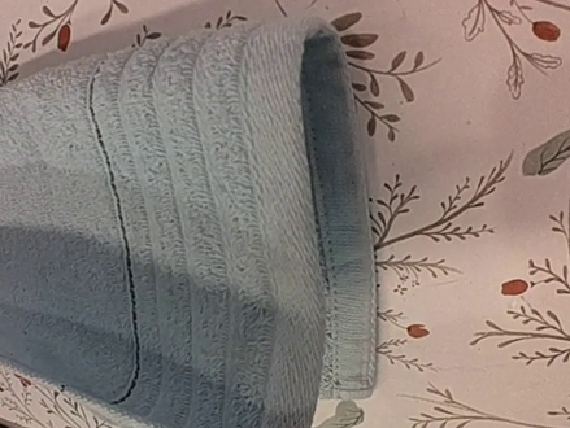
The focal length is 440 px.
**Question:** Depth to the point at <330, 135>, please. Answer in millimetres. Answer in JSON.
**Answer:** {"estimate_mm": 128}

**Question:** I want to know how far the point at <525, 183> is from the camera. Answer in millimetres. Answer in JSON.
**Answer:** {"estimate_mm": 118}

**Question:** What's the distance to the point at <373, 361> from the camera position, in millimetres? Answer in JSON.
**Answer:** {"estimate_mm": 150}

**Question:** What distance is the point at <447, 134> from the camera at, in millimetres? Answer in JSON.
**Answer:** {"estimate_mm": 121}

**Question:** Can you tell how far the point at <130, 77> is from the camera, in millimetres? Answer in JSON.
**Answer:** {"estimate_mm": 126}

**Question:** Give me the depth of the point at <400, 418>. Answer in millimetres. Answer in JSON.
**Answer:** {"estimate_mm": 157}

